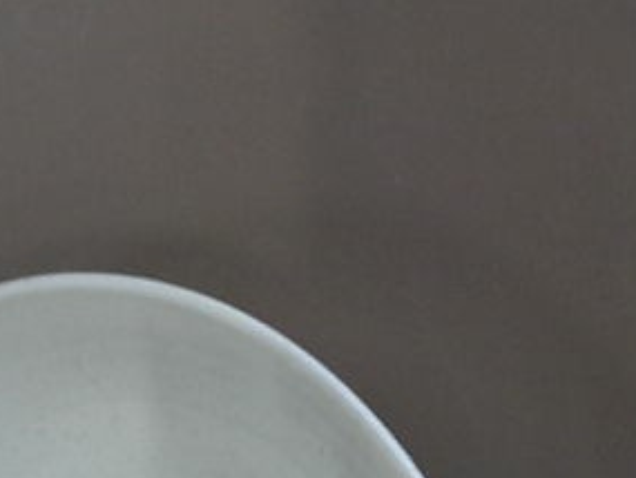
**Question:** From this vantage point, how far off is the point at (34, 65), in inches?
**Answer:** Maybe 10.6 in.

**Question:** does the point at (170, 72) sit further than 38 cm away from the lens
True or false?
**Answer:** false

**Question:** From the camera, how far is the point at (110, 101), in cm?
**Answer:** The camera is 25.7 cm from the point at (110, 101).

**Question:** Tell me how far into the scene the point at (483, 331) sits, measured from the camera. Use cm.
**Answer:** Maybe 20.5 cm.

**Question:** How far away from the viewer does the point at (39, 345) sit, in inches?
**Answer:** 9.4 in from the camera.

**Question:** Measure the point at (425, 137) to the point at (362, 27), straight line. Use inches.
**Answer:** My estimate is 1.2 in.

